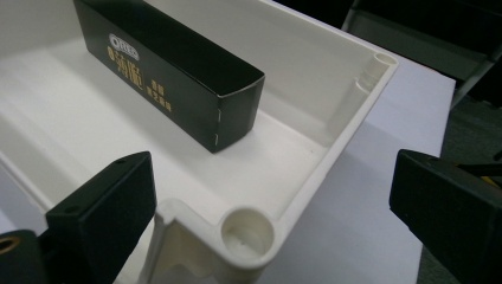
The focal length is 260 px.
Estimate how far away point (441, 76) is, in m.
0.385
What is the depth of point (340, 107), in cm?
22.3
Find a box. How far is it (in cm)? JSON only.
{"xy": [195, 81], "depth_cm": 16.6}
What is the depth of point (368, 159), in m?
0.234
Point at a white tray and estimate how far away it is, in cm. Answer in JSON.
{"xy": [78, 121], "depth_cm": 19.8}
